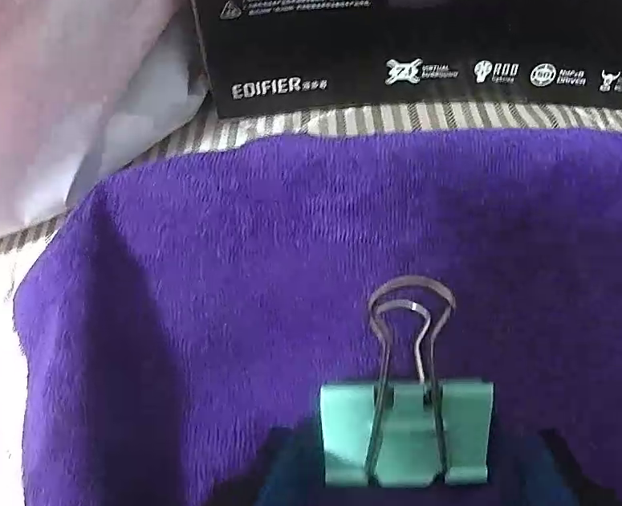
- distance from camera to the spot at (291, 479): 10 centimetres
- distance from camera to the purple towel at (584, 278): 14 centimetres
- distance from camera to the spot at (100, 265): 13 centimetres
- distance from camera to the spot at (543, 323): 13 centimetres
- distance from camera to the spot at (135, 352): 13 centimetres
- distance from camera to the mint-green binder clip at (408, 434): 11 centimetres
